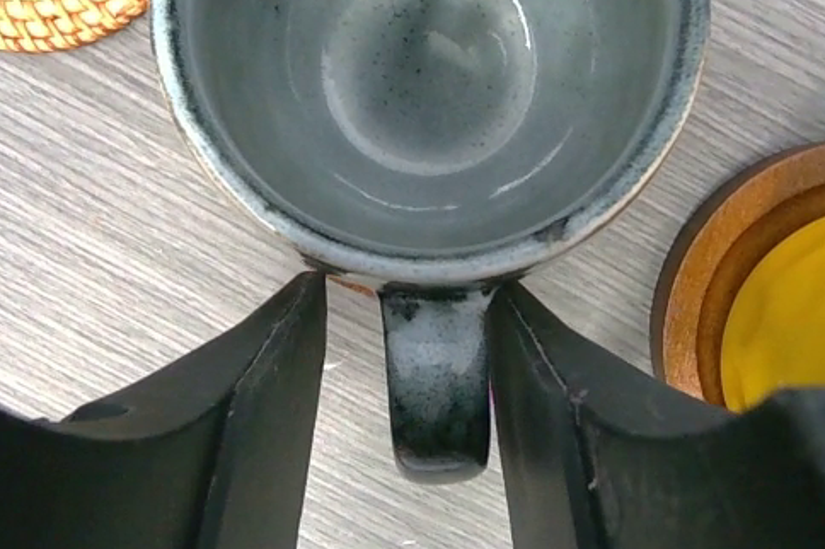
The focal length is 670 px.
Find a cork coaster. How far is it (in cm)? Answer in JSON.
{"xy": [800, 186], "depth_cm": 17.8}
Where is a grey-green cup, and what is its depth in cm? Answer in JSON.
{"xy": [432, 2], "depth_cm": 13.8}
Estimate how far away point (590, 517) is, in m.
0.066
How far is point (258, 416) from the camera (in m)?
0.089
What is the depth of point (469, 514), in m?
0.199
